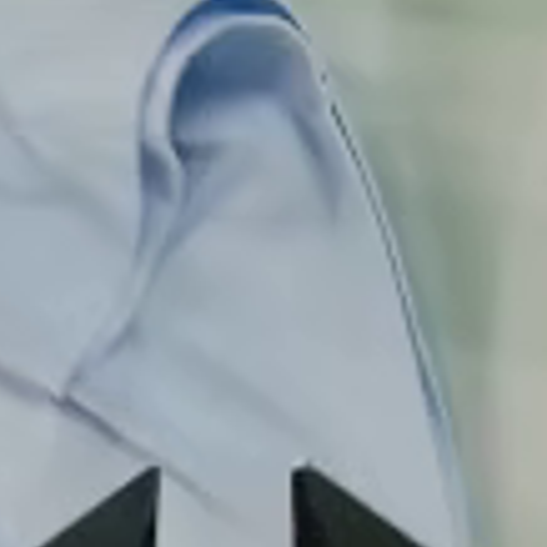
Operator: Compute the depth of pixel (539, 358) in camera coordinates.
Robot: 288 millimeters
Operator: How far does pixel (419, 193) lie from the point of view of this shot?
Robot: 289 millimeters
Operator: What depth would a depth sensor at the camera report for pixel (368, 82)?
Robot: 287 millimeters
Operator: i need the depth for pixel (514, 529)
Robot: 304 millimeters
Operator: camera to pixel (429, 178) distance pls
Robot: 287 millimeters
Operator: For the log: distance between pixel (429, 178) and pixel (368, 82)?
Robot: 28 millimeters
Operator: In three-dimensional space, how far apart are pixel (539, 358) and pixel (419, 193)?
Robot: 51 millimeters
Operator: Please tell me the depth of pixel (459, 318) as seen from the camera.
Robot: 294 millimeters
